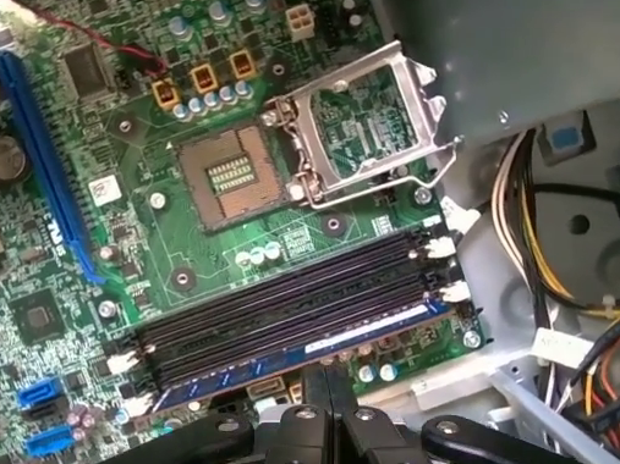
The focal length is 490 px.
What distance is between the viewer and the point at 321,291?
8.68 inches

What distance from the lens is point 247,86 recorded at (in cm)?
21.5

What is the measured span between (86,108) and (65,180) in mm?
34

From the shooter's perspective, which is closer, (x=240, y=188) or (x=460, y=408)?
(x=240, y=188)

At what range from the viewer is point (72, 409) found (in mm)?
220

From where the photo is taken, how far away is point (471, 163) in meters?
0.235

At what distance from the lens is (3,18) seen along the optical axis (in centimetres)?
21.5

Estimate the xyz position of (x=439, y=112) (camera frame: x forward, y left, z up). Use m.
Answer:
(0.196, -0.051, 0.047)

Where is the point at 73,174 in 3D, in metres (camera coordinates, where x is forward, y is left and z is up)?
(0.219, 0.109, 0.027)

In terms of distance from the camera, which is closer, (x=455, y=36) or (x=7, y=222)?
(x=455, y=36)

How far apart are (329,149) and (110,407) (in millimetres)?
160

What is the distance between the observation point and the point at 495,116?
0.164 m

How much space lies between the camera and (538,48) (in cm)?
12.8

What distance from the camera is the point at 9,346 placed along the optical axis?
0.727ft

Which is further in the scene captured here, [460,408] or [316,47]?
[460,408]

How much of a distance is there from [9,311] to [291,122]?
0.525 feet

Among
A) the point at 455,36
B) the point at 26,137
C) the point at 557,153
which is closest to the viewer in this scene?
the point at 455,36

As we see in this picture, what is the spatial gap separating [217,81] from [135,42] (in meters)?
0.043

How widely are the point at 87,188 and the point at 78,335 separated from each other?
69 mm

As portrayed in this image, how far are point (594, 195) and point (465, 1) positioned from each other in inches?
5.16

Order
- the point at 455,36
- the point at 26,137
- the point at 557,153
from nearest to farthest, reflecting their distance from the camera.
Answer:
the point at 455,36 < the point at 26,137 < the point at 557,153

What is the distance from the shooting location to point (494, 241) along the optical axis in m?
0.237

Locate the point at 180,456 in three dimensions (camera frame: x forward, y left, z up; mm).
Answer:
(96, 27, -46)
